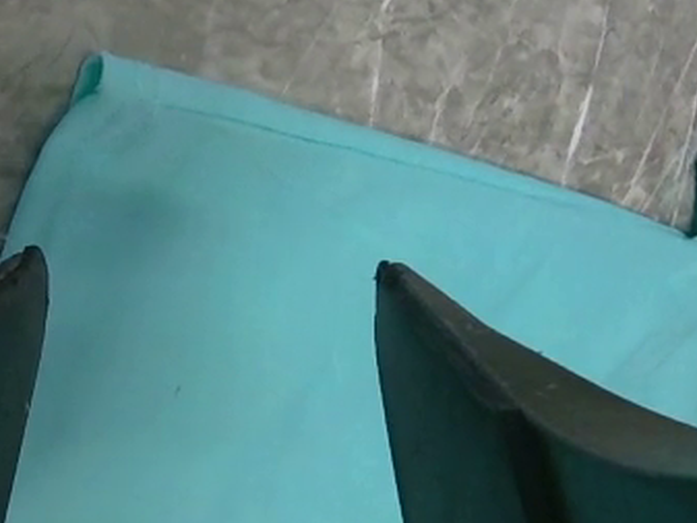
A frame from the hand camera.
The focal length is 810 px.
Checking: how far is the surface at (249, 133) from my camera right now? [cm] Roughly 23.4 centimetres.
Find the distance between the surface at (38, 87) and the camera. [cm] Roughly 19.1 centimetres.
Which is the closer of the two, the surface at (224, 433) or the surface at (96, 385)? The surface at (96, 385).
